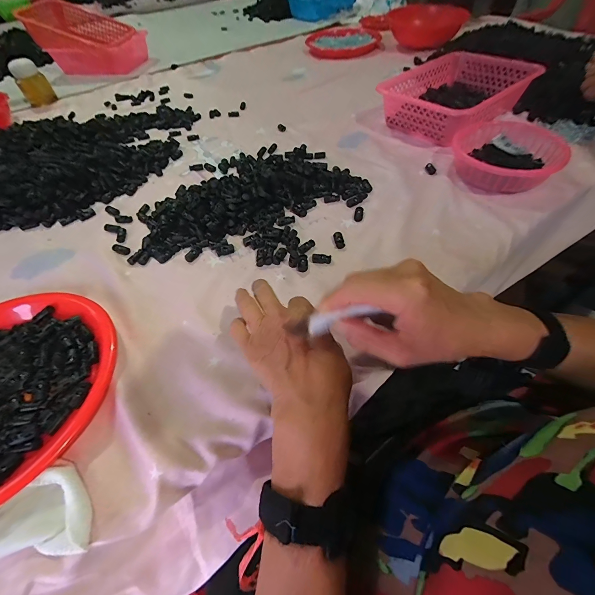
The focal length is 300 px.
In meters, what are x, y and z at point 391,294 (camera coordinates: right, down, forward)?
(0.067, -0.002, 0.216)

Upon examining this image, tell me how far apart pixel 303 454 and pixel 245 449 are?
111 mm

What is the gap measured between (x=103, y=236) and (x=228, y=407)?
1.215 ft

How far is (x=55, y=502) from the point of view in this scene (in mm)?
261

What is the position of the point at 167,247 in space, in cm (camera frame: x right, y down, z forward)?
(-20.0, -7.7, 46.0)

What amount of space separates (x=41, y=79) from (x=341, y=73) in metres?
0.833

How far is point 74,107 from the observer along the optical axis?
0.831 meters

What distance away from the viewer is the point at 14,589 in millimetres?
235

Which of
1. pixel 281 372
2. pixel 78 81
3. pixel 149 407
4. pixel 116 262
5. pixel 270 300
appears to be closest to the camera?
pixel 281 372

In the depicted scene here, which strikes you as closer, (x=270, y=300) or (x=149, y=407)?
(x=270, y=300)

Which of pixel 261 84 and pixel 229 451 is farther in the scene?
pixel 261 84

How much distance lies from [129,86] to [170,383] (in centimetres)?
92.6

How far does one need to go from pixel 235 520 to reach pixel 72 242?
47.5 cm

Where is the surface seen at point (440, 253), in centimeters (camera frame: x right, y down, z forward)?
(20.5, -6.3, 42.9)

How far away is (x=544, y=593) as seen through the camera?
13.6 centimetres

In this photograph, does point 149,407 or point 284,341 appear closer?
point 284,341

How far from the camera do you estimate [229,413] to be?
0.304 meters

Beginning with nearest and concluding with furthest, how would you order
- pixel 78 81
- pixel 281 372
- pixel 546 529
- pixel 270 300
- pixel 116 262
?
pixel 546 529 < pixel 281 372 < pixel 270 300 < pixel 116 262 < pixel 78 81

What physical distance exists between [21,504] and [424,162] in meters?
0.703

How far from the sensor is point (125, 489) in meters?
0.268

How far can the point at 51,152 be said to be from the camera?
0.572m

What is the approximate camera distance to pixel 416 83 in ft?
2.222

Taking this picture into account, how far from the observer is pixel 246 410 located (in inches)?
11.96
